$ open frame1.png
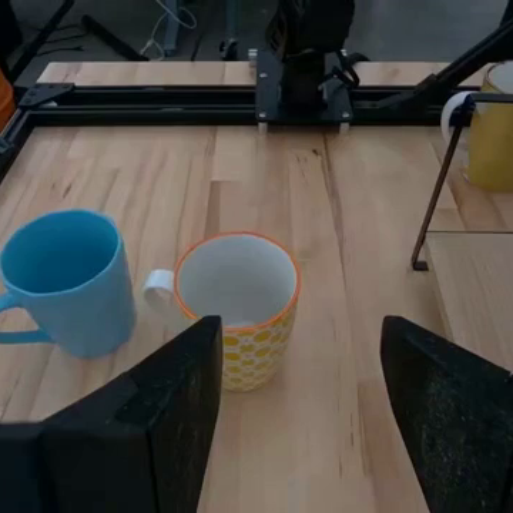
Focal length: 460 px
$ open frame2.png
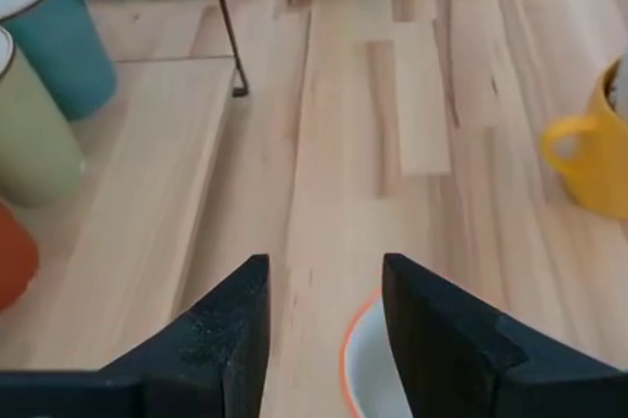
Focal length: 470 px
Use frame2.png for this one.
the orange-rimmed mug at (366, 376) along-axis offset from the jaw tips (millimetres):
158
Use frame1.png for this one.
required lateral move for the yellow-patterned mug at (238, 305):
left
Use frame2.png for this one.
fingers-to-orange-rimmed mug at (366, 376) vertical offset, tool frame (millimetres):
down: 174
